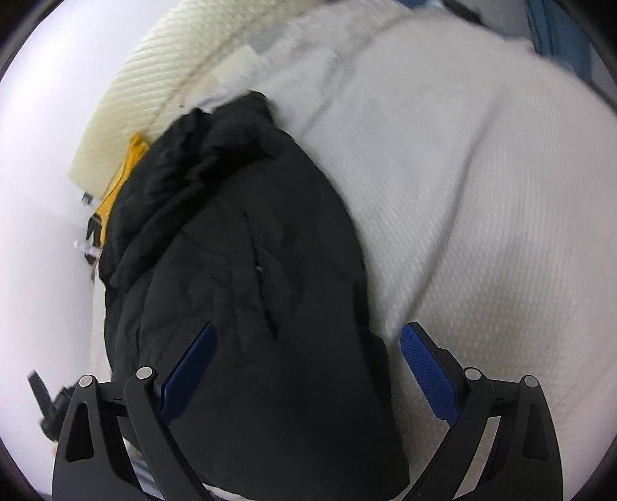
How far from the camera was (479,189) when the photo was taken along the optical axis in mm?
142

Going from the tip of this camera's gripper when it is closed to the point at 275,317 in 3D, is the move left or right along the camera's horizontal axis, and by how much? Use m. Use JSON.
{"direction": "left", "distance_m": 0.025}

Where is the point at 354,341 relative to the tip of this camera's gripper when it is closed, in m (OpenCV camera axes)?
(0.028, 0.017, 0.011)

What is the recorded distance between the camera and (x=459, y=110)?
0.556ft

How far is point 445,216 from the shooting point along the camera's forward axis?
0.500ft

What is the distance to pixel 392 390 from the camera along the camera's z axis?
5.18 inches

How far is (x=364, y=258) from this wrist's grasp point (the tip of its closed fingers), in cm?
7.1

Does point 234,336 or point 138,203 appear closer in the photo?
point 234,336

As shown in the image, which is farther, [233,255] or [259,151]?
[259,151]

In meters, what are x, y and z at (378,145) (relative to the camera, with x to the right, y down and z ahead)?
(0.068, -0.108, 0.207)

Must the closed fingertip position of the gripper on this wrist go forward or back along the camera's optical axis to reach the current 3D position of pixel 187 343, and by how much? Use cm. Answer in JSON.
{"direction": "back", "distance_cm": 4.5}

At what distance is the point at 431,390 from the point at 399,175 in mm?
168

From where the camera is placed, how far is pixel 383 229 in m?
0.175

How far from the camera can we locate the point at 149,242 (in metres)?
0.284

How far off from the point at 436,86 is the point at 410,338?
273 mm

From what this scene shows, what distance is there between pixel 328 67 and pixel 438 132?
0.280 m

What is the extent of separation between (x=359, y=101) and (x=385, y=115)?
0.186 ft

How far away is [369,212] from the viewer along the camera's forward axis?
7.38 inches

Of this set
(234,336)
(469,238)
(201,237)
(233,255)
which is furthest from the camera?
(201,237)

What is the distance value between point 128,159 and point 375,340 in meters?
1.329

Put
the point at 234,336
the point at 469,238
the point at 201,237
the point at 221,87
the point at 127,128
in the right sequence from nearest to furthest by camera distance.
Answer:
the point at 469,238 → the point at 234,336 → the point at 201,237 → the point at 221,87 → the point at 127,128

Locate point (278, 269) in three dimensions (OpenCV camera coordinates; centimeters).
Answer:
(-2.3, 1.1, 18.2)

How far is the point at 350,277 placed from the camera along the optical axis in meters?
0.165

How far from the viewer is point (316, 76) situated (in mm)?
334

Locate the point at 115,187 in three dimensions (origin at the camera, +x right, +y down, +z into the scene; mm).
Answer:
(-1080, -379, 956)

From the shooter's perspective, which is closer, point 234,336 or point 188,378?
point 188,378

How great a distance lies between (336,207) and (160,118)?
121.8 centimetres
